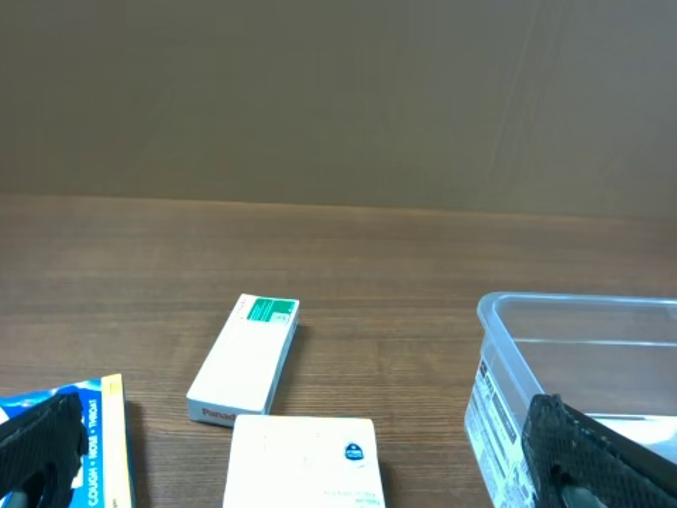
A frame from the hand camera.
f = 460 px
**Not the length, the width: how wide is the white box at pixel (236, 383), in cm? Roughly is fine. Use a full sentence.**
Measured across, the white box at pixel (236, 383) comes to 5 cm.

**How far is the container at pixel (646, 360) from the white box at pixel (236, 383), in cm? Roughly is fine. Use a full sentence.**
The container at pixel (646, 360) and the white box at pixel (236, 383) are 27 cm apart.

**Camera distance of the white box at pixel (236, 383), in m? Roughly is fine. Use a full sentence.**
Along the camera's viewing axis, the white box at pixel (236, 383) is 0.30 m out.

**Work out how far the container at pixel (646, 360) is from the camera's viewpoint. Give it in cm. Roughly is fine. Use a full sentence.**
The camera sees the container at pixel (646, 360) at a depth of 30 cm.

